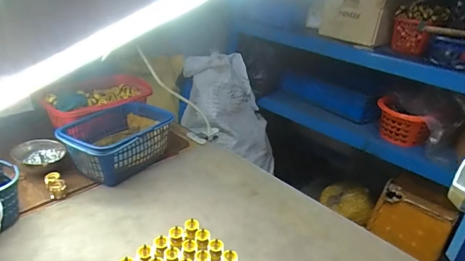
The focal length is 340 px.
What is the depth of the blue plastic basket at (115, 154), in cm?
85.7
